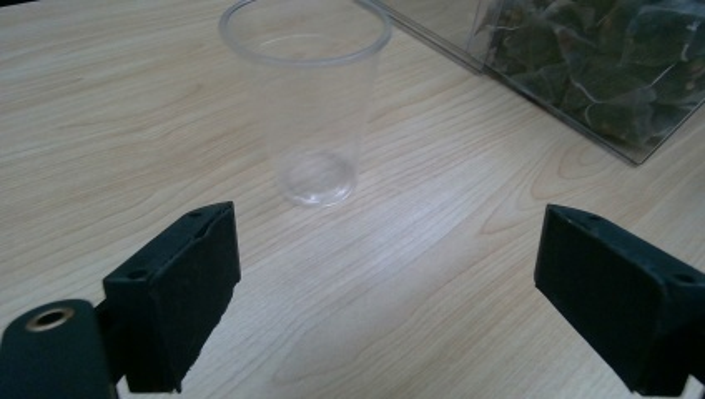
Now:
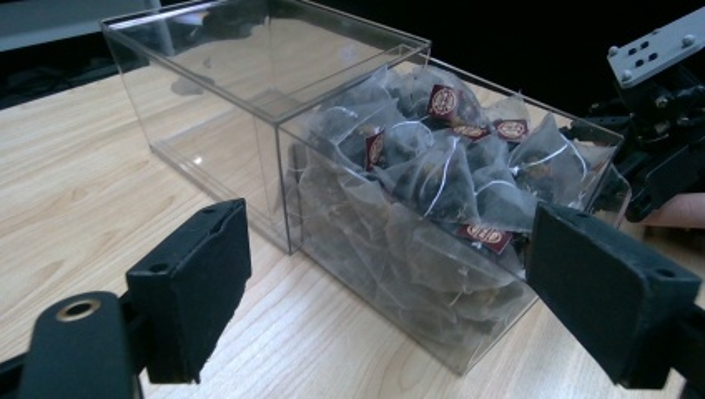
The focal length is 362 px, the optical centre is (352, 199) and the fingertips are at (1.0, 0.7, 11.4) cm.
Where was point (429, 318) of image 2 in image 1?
[623, 106]
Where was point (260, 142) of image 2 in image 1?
out of view
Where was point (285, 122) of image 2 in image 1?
out of view
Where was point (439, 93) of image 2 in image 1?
out of view
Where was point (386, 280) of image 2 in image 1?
[585, 75]
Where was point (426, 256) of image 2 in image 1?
[650, 26]
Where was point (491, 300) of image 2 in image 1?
[702, 71]
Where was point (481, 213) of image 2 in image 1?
out of view
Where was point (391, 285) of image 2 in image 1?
[589, 78]
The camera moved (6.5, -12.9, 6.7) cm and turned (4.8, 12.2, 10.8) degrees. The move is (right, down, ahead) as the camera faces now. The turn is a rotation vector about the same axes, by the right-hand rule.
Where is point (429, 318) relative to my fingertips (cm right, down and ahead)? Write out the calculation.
In image 1: (623, 106)
Lens distortion: small
Without the rotation = (623, 106) rotated by (-4.8, -12.2, -10.8) degrees = (498, 111)
Parallax in y = 111 - 318 = -207 px
Pixels from centre = 111 - 199 = -88 px
Depth = (focal length * move down - pixels from centre * move ahead) / parallax = (362 * (-12.9) - (-88) * 6.7) / (-207) = (-4669.8 - (-589.6)) / (-207) = -4080.2 / (-207) = 19.7 cm
Right of the camera = (x - centre x) * depth / focal length = (429 - 352) * 19.7 / 362 = 4.2 cm
Down from the camera = (y - centre y) * depth / focal length = (318 - 199) * 19.7 / 362 = 6.5 cm
Offset = (right, down, depth) - fingertips = (4.2, 6.5, 19.7) - (1.0, 0.7, 11.4) = (3.2, 5.8, 8.3) cm
Would the fingertips close on that exact spot? no
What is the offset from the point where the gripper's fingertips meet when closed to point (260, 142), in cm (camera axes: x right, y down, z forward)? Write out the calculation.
In image 1: out of view, so can't triangulate
Depth by eye ~ 20.0 cm
Right of the camera = (x - centre x) * depth / focal length = (260 - 352) * 20.0 / 362 = -5.1 cm
Down from the camera = (y - centre y) * depth / focal length = (142 - 199) * 20.0 / 362 = -3.1 cm
Offset = (right, down, depth) - fingertips = (-5.1, -3.1, 20.0) - (1.0, 0.7, 11.4) = (-6.1, -3.8, 8.6) cm
Would the fingertips close on that exact spot? no
